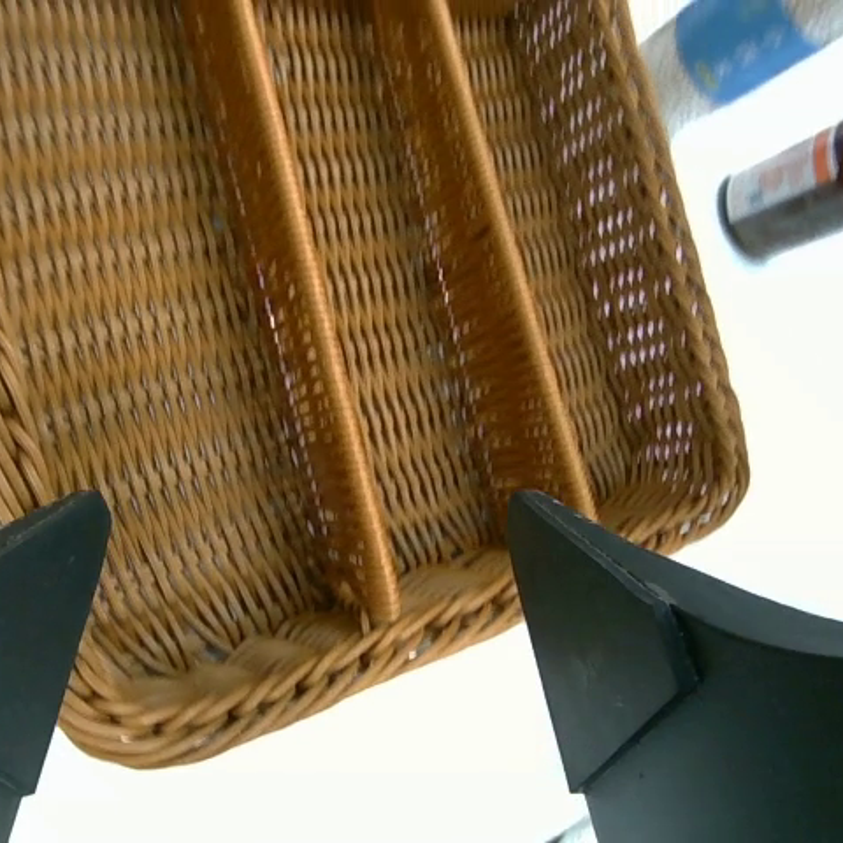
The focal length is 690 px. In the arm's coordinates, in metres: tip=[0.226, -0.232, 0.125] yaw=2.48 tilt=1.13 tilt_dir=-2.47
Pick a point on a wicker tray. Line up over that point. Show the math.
Wicker tray: at (309, 276)
Going straight down, the gripper lands at: (182, 530)
Offset right in the image ≈ 0.026 m
Offset up in the image ≈ 0.079 m
Image right, in the arm's axes = (cos(yaw), sin(yaw)) = (cos(2.48), sin(2.48)) = (-0.789, 0.614)
Image up, in the arm's axes = (-sin(yaw), cos(yaw)) = (-0.614, -0.789)
Move = offset right * image right + offset up * image up = 0.026 * (-0.789, 0.614) + 0.079 * (-0.614, -0.789) = (-0.069, -0.046) m
New position = tip + move = (0.226, -0.232) + (-0.069, -0.046) = (0.157, -0.278) m
Distance to move = sqrt((-0.069)^2 + (-0.046)^2) = 0.083 m
Lined up to begin with (within 0.02 m)? 0.083 >= 0.02, so no
